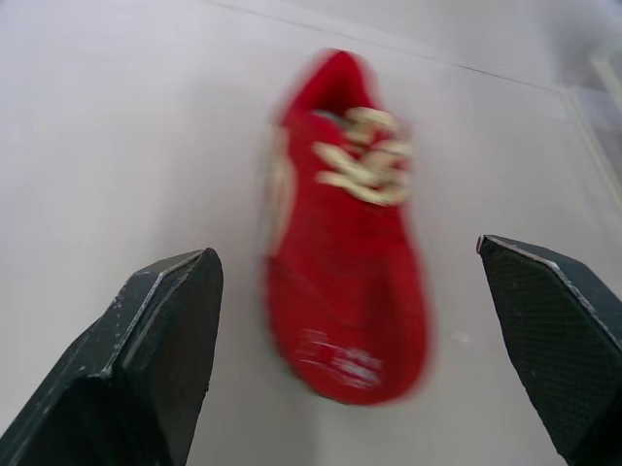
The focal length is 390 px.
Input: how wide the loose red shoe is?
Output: Approximately 2.5in
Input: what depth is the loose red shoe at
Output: Approximately 6.4in
